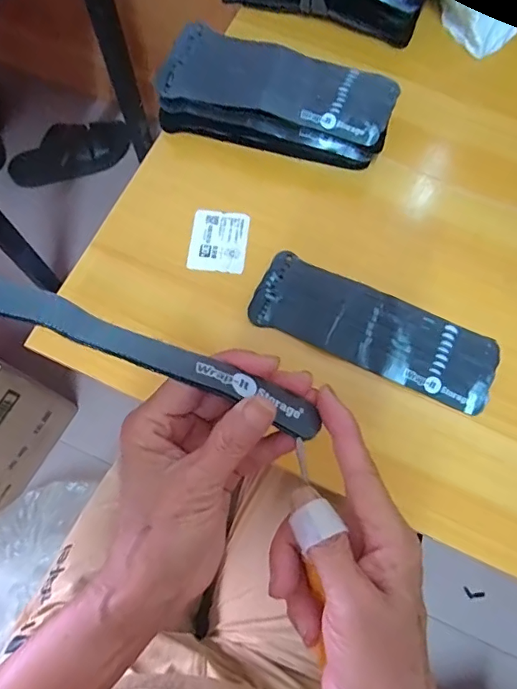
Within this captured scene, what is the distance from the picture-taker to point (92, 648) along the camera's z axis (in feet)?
0.761

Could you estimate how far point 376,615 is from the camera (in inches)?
8.09

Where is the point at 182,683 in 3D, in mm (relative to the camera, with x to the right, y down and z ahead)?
(-58, 258, 378)

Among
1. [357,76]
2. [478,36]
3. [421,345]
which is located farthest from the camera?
[478,36]

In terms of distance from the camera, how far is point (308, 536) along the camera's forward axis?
0.750 feet

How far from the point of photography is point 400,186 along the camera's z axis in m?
0.469

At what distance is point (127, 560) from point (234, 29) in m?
0.522

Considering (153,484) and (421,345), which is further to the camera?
(421,345)

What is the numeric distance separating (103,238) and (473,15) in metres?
0.417

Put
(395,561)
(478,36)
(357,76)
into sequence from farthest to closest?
(478,36) → (357,76) → (395,561)

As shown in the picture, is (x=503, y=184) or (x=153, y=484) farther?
(x=503, y=184)

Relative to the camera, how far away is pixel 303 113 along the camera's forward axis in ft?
1.396

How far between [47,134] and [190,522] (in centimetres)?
110.7

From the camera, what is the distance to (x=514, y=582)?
0.789 meters

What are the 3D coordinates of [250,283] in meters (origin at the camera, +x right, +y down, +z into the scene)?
(-0.007, -0.052, 0.422)

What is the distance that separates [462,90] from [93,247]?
39.7 centimetres

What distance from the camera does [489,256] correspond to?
17.98 inches

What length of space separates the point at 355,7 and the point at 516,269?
296 millimetres

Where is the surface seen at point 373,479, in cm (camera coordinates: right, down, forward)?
(5.4, 6.3, 23.1)

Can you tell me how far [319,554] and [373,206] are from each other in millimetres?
337

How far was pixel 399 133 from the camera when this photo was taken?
1.573 feet

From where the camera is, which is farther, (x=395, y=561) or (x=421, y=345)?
(x=421, y=345)

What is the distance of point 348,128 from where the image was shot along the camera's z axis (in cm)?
42.8
